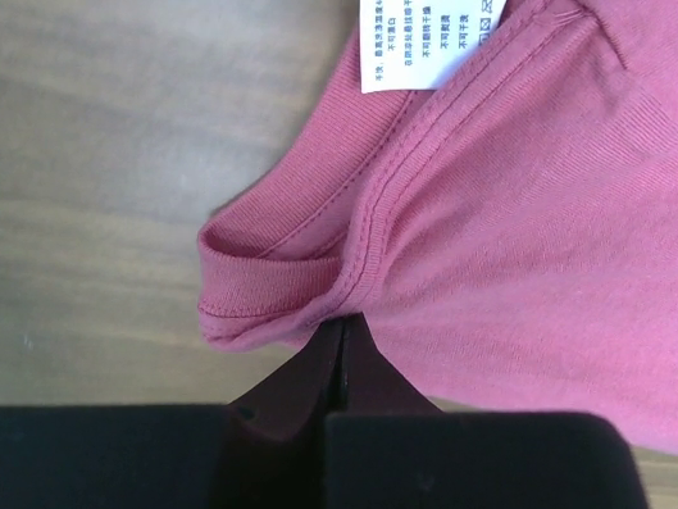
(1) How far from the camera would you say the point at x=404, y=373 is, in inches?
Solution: 6.2
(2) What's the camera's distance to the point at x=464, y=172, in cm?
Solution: 12.9
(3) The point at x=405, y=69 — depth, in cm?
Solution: 11.8
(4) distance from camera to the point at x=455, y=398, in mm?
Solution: 163
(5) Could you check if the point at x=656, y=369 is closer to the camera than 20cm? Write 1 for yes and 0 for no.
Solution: 1
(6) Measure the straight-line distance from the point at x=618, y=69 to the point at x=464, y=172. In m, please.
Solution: 0.044
